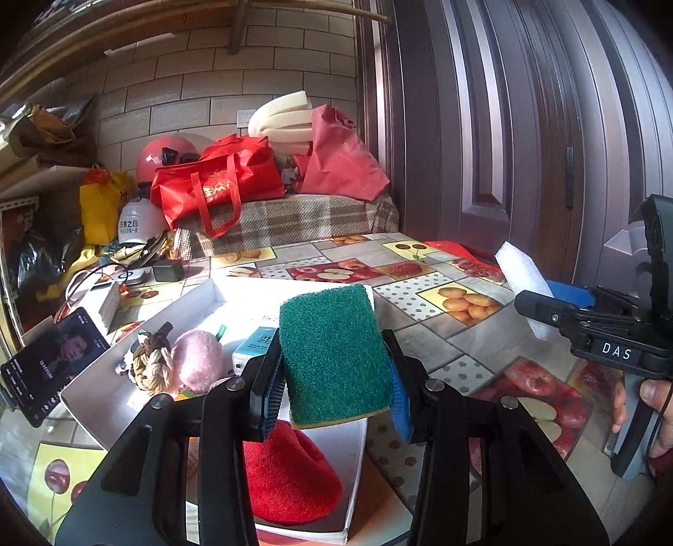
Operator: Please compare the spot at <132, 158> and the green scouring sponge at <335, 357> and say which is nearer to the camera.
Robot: Should be the green scouring sponge at <335, 357>.
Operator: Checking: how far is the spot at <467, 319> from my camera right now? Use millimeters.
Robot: Somewhere near 332 mm.
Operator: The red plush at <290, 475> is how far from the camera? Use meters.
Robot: Around 0.089 m.
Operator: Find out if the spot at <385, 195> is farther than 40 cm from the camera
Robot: yes
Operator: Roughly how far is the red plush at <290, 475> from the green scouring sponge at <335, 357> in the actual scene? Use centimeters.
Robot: Around 6.2 cm.
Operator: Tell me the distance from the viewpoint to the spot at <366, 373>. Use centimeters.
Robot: Maybe 9.3 cm.
